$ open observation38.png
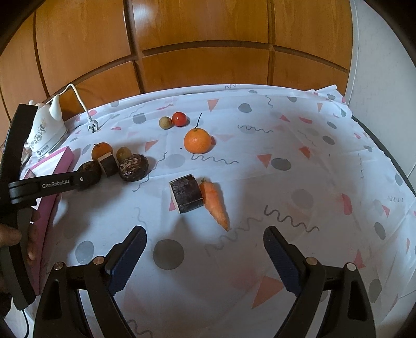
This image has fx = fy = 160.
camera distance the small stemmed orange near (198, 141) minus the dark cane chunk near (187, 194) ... 7.0 cm
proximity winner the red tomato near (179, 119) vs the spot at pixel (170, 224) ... The spot at pixel (170, 224)
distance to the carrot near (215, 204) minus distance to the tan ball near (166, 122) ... -12.3 cm
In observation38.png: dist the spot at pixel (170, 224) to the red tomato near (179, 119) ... 20.8 cm
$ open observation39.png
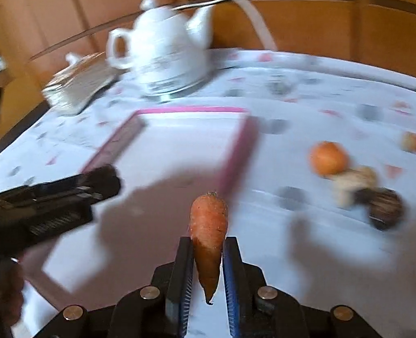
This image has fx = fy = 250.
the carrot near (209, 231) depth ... 11.6 cm
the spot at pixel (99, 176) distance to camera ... 20.3 cm
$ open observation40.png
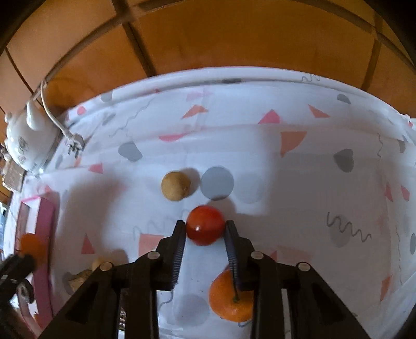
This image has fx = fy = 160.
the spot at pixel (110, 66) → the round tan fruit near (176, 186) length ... 25.9 cm
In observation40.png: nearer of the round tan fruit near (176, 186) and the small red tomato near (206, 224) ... The small red tomato
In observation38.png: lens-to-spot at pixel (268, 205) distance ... 17.1 cm
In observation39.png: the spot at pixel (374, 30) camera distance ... 31.9 cm
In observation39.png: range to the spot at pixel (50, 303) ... 17.7 cm
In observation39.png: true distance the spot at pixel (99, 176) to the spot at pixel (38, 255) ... 15.6 cm
